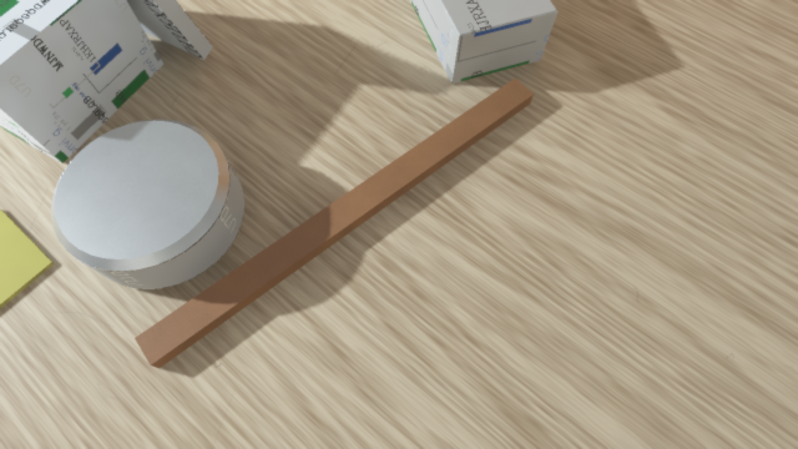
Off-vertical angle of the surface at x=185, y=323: 90 degrees
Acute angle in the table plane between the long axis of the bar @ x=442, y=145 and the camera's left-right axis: 39 degrees
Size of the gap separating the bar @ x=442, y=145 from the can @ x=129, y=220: 0.4 inches
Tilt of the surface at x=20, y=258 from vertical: 90 degrees
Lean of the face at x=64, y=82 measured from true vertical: 0 degrees
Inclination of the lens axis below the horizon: 64 degrees
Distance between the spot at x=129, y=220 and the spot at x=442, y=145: 6.5 inches
